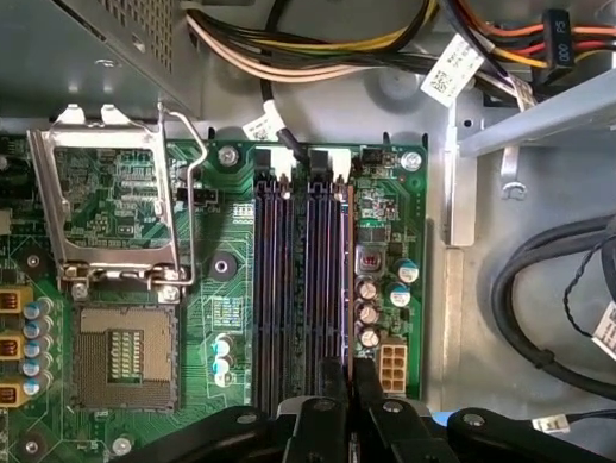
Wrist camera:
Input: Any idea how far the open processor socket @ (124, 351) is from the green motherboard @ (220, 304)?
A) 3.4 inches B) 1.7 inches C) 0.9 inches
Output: B
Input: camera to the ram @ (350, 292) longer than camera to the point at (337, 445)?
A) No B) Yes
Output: B
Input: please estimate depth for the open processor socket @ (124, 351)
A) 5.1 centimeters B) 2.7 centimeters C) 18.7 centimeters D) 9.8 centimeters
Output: C
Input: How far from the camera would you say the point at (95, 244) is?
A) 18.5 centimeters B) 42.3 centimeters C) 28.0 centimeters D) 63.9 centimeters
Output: A
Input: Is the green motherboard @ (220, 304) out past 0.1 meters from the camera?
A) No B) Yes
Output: B
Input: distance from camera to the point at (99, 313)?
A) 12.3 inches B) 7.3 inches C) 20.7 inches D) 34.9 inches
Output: B
